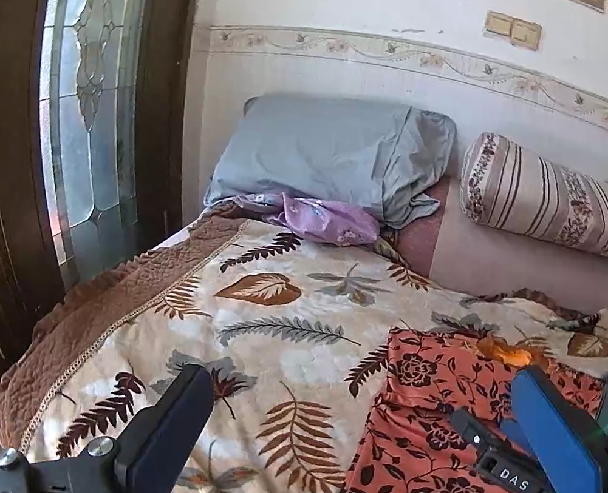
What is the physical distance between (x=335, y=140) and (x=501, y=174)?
45.4cm

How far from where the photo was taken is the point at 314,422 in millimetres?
472

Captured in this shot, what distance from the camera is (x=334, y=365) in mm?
585

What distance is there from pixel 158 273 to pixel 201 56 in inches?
34.13

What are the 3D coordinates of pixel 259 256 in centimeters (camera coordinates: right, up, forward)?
(-10.3, -2.3, 85.9)

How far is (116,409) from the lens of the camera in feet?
1.440

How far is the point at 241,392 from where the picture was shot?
50.5 centimetres

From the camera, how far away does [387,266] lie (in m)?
0.873

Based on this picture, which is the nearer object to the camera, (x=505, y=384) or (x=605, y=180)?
(x=505, y=384)

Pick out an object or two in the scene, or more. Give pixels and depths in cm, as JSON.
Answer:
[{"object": "purple cloth", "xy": [325, 216], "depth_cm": 86.9}, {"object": "leaf-patterned quilt", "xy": [265, 332], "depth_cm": 64.0}, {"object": "grey pillow", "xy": [331, 150], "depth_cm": 98.2}, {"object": "striped bolster", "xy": [580, 204], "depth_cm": 67.2}]

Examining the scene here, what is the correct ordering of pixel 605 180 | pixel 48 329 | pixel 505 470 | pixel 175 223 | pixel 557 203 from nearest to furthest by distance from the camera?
pixel 505 470, pixel 48 329, pixel 557 203, pixel 605 180, pixel 175 223

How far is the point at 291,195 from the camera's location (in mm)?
947

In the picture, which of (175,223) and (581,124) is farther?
(175,223)

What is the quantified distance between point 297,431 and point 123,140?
0.991m

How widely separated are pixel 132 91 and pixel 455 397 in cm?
116.0

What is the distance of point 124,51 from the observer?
906mm

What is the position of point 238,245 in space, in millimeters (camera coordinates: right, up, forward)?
(-158, 3, 887)

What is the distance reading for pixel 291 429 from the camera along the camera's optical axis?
454 mm
